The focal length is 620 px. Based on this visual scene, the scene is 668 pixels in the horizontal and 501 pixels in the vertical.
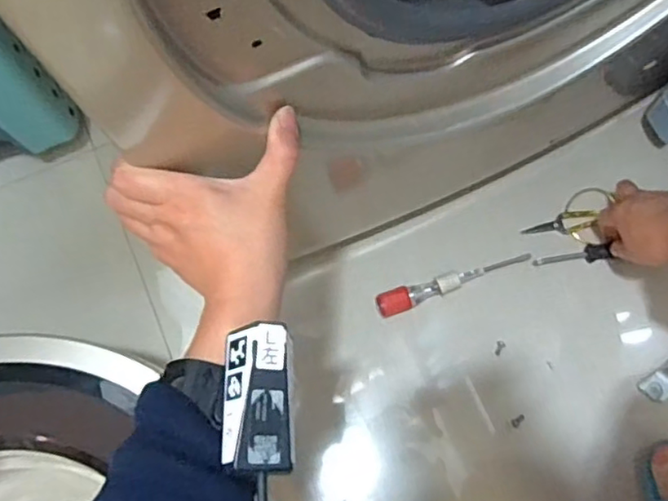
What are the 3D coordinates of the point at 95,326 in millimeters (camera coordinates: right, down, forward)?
(-252, 81, 677)

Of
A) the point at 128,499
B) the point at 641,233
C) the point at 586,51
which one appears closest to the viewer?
the point at 128,499

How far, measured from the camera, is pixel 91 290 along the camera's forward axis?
68.8 centimetres

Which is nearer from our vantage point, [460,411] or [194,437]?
[194,437]

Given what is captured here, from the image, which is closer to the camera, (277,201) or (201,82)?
(201,82)

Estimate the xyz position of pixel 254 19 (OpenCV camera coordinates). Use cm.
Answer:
(-4.0, -11.9, 32.3)

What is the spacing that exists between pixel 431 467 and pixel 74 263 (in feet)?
1.436

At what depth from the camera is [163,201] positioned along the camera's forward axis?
15.31 inches

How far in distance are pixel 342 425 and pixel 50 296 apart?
345 millimetres

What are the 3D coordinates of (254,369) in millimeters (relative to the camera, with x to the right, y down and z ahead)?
(-38, 56, 298)

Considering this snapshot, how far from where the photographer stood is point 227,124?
0.374 metres

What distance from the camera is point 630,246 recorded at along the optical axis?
584mm

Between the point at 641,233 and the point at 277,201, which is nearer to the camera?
the point at 277,201

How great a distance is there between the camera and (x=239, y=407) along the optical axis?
0.295 metres

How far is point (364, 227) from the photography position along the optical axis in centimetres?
69.8

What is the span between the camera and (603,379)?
638 millimetres

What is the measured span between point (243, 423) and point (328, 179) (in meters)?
0.425

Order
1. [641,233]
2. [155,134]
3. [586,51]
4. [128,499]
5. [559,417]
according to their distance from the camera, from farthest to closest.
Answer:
[559,417] > [641,233] > [586,51] > [155,134] > [128,499]

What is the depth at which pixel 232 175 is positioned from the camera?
15.39 inches

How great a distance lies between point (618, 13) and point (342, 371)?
424 mm

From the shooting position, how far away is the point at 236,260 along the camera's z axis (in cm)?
37.1

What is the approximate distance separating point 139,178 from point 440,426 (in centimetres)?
41.1

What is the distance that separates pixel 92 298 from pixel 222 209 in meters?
0.370
